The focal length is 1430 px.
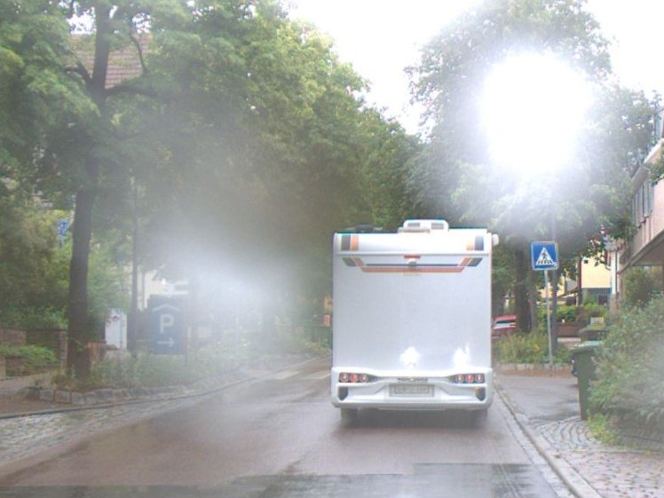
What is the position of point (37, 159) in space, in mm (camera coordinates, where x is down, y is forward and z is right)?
(-1611, 27635, -5555)

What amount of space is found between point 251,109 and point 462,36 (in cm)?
1862

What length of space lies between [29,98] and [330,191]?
3131 cm

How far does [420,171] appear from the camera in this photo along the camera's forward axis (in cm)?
4617

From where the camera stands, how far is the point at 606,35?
47.5 m

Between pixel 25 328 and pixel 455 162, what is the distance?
15.3 m

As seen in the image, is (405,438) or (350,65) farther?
(350,65)

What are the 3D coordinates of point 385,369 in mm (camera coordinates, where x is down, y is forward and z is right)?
(1562, 19384, 724)

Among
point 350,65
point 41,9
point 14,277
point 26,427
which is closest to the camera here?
point 26,427

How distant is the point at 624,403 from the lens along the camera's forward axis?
1595 cm

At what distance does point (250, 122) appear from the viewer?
27851mm

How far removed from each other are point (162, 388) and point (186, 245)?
674 centimetres

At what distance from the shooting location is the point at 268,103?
27.2 metres

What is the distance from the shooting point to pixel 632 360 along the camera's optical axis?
61.7 feet

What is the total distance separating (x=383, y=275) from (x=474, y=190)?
24.4 metres

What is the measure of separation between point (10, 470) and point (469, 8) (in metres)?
35.7

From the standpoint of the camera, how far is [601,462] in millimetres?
14462

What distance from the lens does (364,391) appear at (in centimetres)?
1935

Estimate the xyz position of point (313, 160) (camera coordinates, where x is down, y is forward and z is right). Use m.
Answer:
(-3.03, 51.60, -0.63)

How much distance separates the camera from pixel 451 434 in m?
19.0

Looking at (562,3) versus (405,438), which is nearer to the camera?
(405,438)

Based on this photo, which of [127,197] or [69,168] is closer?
[69,168]

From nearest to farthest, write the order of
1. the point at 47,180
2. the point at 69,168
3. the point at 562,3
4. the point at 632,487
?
the point at 632,487 → the point at 69,168 → the point at 47,180 → the point at 562,3
